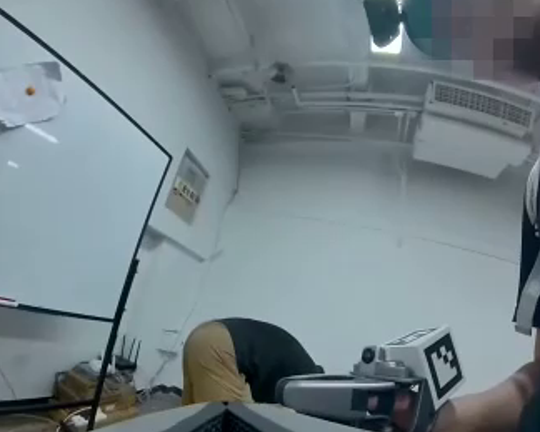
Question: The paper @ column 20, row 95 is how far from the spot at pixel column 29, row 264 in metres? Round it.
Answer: 0.6 m

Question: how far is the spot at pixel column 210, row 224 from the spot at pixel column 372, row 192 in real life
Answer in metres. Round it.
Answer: 1.7 m

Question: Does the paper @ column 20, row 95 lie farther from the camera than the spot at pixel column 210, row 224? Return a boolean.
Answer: false

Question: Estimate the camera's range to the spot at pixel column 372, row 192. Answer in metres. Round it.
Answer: 2.6 m

